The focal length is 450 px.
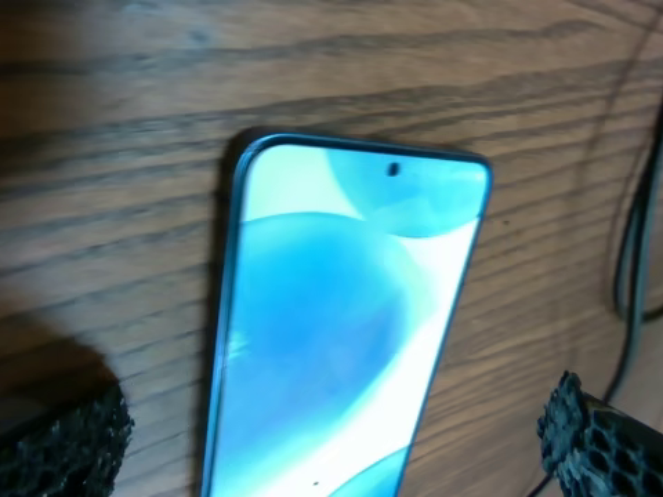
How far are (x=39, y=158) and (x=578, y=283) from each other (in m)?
0.21

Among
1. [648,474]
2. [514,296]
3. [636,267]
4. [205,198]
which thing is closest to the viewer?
[648,474]

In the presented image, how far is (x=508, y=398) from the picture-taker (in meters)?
0.21

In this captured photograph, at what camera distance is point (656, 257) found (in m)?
0.24

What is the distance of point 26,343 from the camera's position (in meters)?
0.08

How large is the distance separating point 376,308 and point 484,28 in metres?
0.08

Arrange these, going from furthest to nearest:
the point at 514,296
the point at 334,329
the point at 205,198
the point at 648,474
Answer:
1. the point at 514,296
2. the point at 334,329
3. the point at 205,198
4. the point at 648,474

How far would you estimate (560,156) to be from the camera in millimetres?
154

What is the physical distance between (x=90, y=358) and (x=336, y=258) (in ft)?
0.18

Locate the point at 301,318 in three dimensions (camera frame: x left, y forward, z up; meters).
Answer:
(0.007, 0.107, -0.016)

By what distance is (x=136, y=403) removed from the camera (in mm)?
101

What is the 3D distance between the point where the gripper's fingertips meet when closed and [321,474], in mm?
54

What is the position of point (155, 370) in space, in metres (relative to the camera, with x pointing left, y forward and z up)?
(0.039, 0.100, -0.027)

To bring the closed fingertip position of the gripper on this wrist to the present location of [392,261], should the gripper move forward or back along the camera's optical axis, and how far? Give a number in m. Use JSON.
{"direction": "forward", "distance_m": 0.020}

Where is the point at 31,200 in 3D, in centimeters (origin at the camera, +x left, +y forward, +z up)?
(5.0, 7.5, 0.8)

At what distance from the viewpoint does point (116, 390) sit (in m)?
0.09

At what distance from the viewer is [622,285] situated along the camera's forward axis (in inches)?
9.02

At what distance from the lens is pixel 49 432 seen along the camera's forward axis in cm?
7.3

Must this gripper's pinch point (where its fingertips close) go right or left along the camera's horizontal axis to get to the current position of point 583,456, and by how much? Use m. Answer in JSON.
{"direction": "right", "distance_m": 0.046}

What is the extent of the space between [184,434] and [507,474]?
8.12 inches

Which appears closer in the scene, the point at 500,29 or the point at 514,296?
the point at 500,29

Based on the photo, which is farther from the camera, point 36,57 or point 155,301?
point 155,301

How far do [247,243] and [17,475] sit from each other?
0.170ft

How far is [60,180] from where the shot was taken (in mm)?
76

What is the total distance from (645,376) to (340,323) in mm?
325

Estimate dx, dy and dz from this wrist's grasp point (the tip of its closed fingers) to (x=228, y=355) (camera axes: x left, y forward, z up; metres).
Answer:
(0.024, 0.005, 0.010)

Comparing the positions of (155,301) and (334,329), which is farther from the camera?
(334,329)
